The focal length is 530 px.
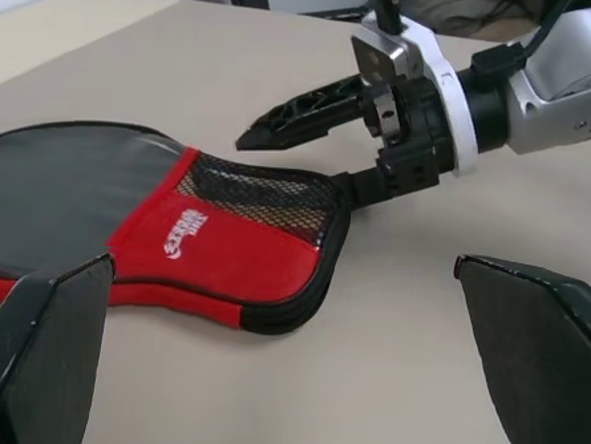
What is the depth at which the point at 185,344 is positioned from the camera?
0.26m

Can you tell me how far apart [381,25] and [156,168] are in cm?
17.3

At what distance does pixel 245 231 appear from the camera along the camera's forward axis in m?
0.30

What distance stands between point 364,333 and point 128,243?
0.14 m

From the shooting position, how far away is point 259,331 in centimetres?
26.1

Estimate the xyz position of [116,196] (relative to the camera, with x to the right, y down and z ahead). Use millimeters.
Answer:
(-117, -17, 328)

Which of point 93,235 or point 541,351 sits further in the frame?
point 93,235

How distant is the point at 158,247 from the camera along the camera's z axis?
285mm

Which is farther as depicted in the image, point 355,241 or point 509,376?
point 355,241

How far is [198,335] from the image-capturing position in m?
0.27

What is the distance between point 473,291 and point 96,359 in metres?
0.07

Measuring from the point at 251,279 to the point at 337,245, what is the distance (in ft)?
0.19

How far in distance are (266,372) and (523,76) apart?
201mm

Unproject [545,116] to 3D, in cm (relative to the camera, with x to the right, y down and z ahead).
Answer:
(12.7, -5.4, 27.7)

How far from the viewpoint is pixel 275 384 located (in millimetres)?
247

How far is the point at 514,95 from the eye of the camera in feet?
0.91

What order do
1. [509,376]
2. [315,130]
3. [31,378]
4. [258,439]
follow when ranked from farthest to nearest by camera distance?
[315,130], [258,439], [509,376], [31,378]

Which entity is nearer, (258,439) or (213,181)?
(258,439)

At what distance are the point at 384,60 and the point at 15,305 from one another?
248 mm

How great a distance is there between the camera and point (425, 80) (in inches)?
11.01

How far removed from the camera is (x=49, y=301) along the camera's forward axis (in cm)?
6.9

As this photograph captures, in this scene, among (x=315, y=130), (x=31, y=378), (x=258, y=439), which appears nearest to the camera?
(x=31, y=378)

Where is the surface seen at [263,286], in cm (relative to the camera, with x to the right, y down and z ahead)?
(-1.7, 3.3, 26.8)
